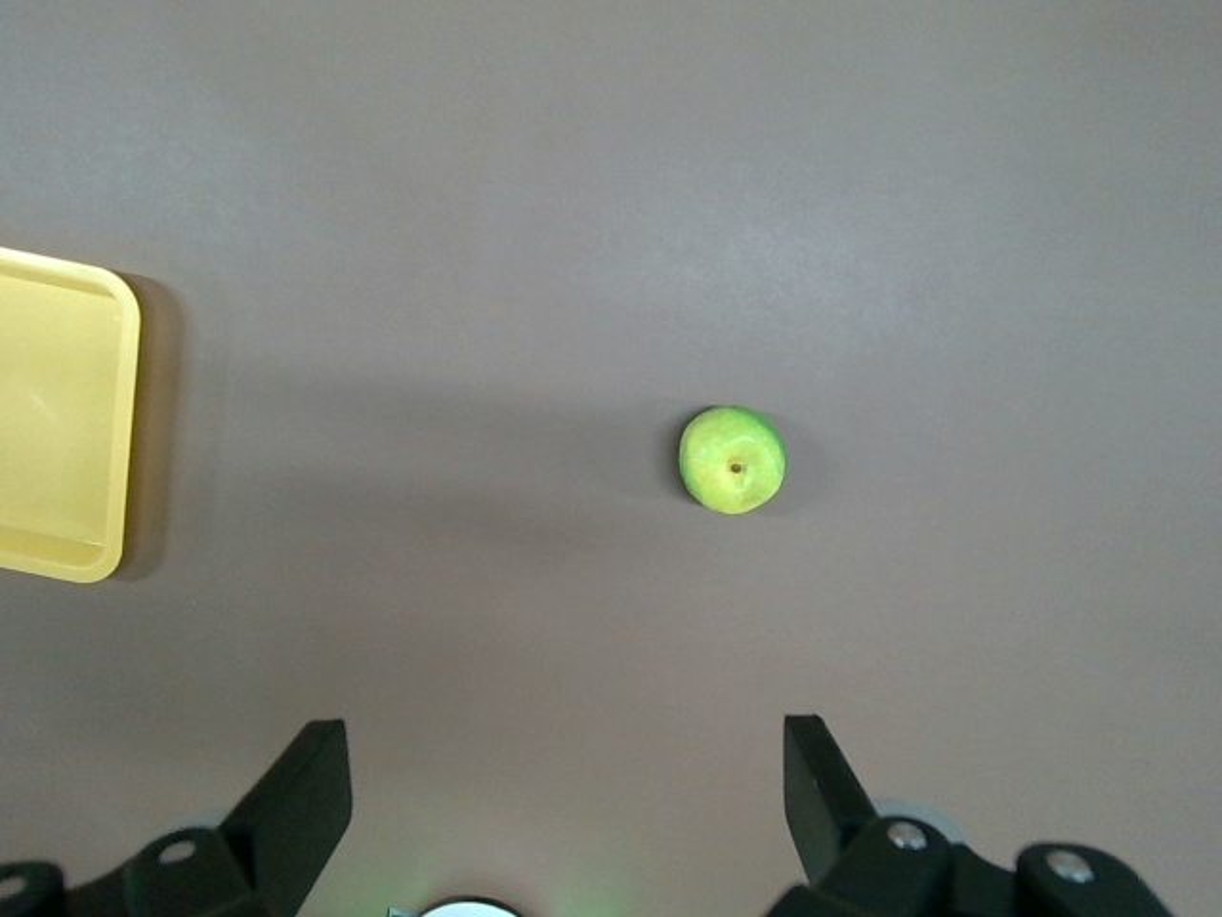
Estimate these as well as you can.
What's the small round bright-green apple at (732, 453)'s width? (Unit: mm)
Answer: 76 millimeters
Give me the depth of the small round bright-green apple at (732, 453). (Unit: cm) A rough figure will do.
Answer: 54 centimeters
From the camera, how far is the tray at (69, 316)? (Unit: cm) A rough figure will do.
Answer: 60 centimeters
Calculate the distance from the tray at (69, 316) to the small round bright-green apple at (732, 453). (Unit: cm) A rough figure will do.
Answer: 55 centimeters
